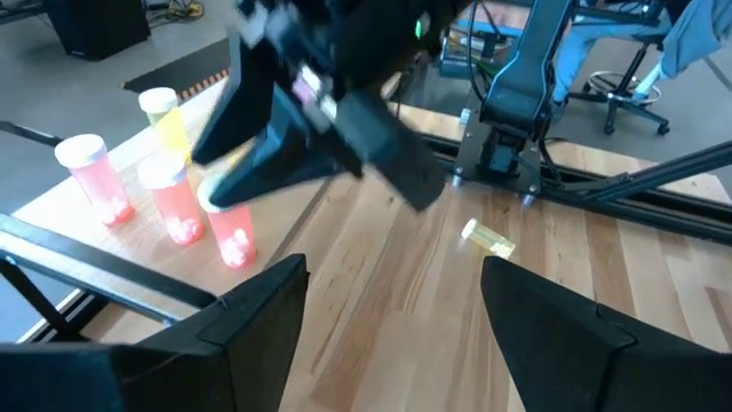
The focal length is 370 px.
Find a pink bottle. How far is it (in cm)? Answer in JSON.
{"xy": [82, 156], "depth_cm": 23.5}
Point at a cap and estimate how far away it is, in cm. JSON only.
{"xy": [161, 169], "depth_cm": 22.4}
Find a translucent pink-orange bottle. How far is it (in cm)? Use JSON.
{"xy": [237, 258], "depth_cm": 24.5}
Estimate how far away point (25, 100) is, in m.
2.237
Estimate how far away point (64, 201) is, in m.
0.282
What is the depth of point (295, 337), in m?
0.095
